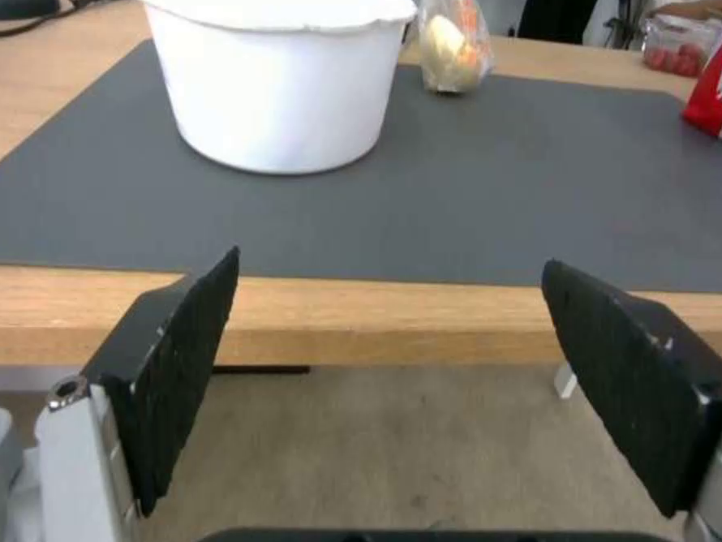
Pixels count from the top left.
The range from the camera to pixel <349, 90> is 28.9 centimetres.
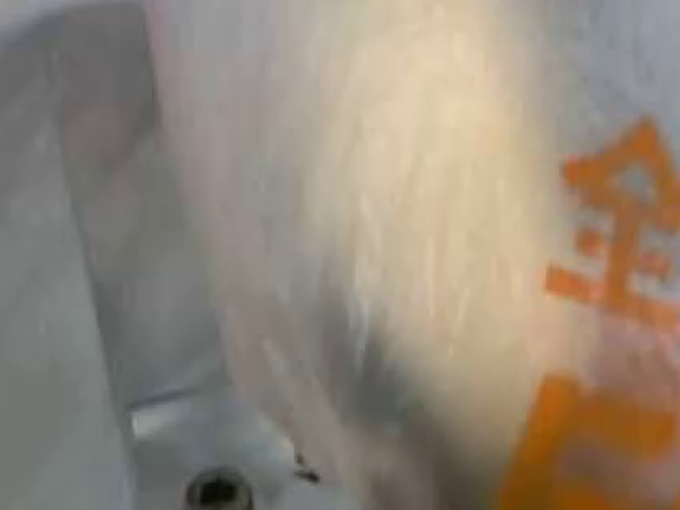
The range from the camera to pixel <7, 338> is 21.3 centimetres.
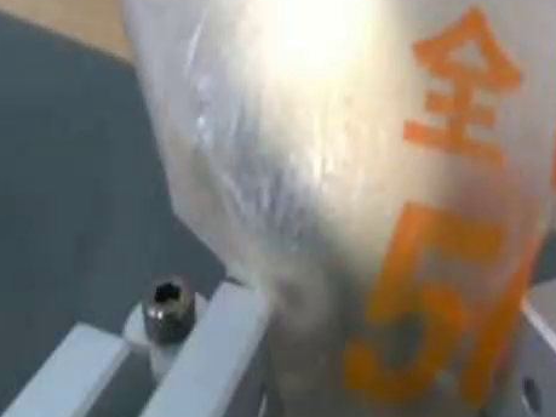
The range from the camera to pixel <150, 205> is 25.8 centimetres.
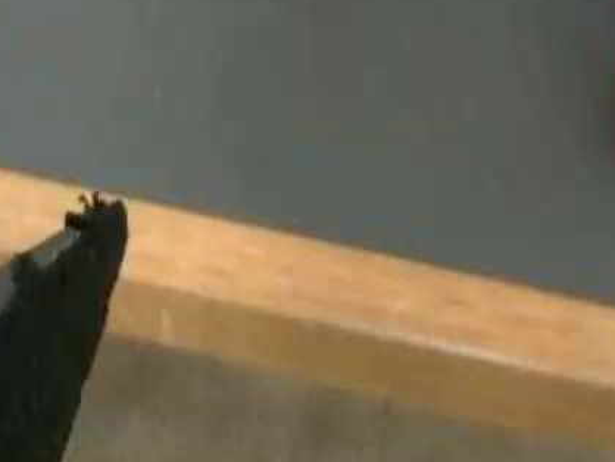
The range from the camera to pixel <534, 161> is 25.9 centimetres.
